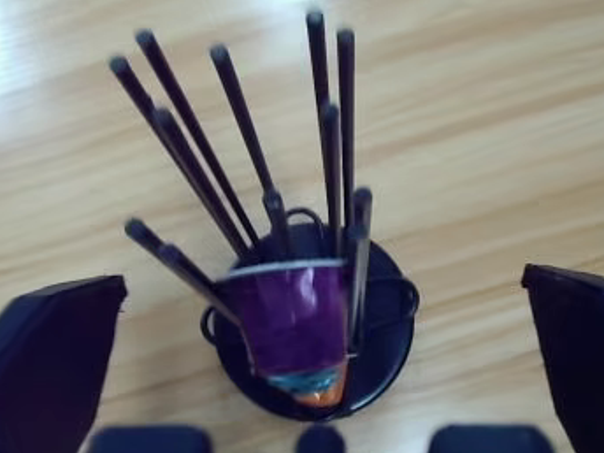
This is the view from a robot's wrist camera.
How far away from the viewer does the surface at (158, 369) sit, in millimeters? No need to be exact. Its depth is about 285 mm.
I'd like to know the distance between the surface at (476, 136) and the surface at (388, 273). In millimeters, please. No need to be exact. Roughly 102 mm in a straight line.
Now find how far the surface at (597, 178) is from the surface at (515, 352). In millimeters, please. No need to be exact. That's roughly 115 mm.
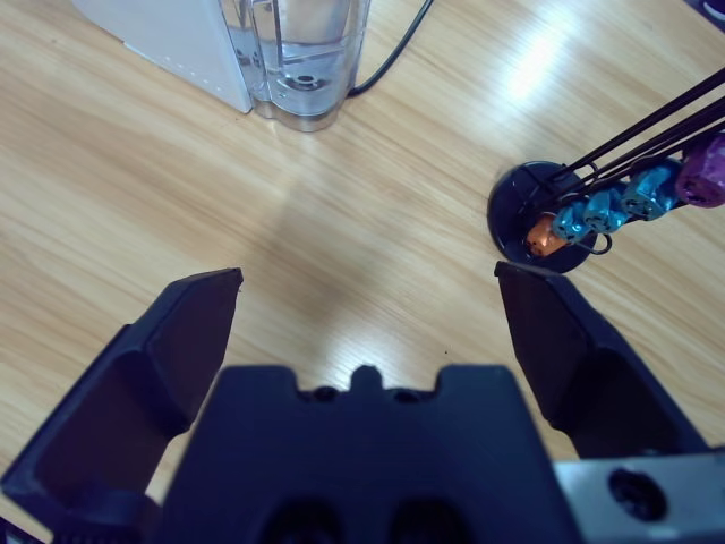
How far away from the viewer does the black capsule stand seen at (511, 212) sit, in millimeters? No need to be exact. Its depth is about 312 mm.
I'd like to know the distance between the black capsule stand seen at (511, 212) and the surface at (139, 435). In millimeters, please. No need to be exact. Roughly 316 mm in a straight line.
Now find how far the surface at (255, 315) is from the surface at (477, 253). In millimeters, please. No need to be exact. That's roughly 207 mm.
